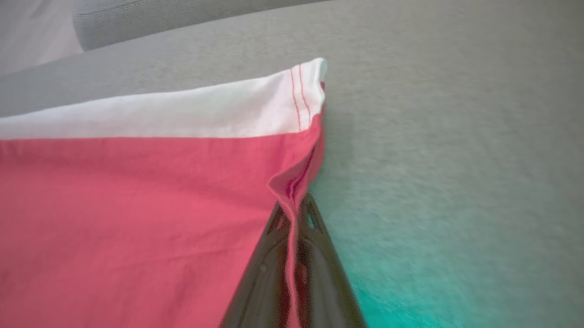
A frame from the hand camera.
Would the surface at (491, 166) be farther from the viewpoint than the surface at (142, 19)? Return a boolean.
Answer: false
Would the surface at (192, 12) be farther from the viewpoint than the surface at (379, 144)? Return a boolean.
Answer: true
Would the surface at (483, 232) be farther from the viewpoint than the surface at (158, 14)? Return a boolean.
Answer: false
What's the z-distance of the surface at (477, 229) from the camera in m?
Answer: 0.082 m
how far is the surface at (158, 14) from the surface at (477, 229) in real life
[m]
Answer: 0.439 m
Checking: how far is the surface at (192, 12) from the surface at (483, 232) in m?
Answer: 0.413 m
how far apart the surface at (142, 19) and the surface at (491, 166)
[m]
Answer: 0.446 m
